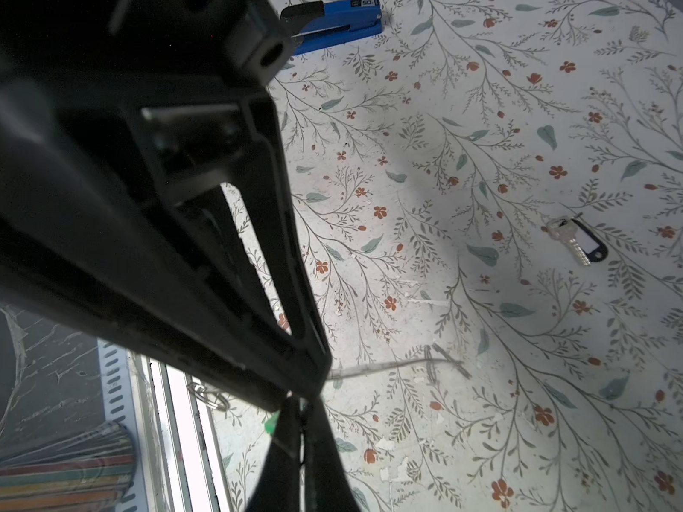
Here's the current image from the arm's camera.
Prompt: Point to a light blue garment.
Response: I can't spot any light blue garment.

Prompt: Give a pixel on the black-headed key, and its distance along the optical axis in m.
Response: (570, 240), 0.30 m

